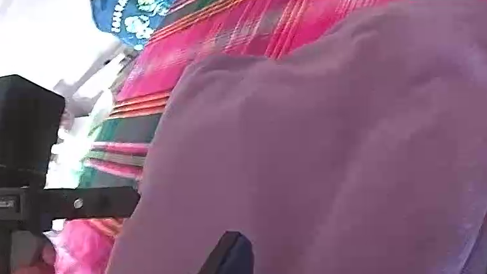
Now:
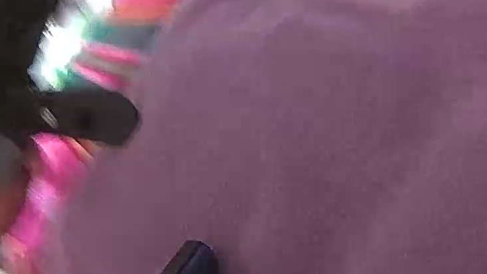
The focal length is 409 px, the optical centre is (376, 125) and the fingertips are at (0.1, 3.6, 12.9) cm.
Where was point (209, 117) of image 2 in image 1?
[201, 185]
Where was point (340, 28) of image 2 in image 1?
[287, 96]
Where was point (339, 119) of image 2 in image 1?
[285, 167]
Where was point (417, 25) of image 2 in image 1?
[340, 81]
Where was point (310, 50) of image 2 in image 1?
[267, 117]
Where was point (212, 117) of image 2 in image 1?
[203, 184]
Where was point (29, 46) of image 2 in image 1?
[43, 157]
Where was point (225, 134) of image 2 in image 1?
[213, 195]
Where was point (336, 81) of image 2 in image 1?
[281, 140]
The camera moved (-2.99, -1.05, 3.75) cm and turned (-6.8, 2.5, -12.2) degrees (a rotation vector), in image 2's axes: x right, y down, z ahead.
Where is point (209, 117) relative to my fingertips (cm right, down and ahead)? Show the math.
In image 1: (201, 185)
Lens distortion: too large to triangulate
Depth by eye ≈ 13.4 cm
Right of the camera ≈ -5.8 cm
Down from the camera ≈ -0.3 cm
From the fingertips = (right, down, depth) − fingertips = (-5.8, -0.3, 13.4) − (0.1, 3.6, 12.9) = (-5.9, -3.9, 0.5) cm
If I closed now, would that point be between the fingertips? no
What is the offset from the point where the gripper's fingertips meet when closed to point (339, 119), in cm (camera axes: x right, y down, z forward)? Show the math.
In image 1: (285, 167)
Lens distortion: small
With the camera's turn undone = (285, 167) rotated by (6.8, -2.5, 12.2) degrees = (265, 97)
Parallax in x = 265 − 339 = -74 px
Pixels from centre = 265 − 376 = -111 px
Depth = (focal length × move right − pixels from centre × move ahead) ÷ parallax = (409 × (-2.99) − (-111) × 3.75) ÷ (-74) = (-1222.91 − (-416.25)) ÷ (-74) = -806.66 ÷ (-74) = 10.9 cm
Right of the camera = (x − centre x) × depth ÷ focal length = (339 − 376) × 10.9 ÷ 409 = -1.0 cm
Down from the camera = (y − centre y) × depth ÷ focal length = (119 − 125) × 10.9 ÷ 409 = -0.2 cm
From the fingertips = (right, down, depth) − fingertips = (-1.0, -0.2, 10.9) − (0.1, 3.6, 12.9) = (-1.1, -3.8, -2.0) cm
If I closed now, would that point be between the fingertips? no
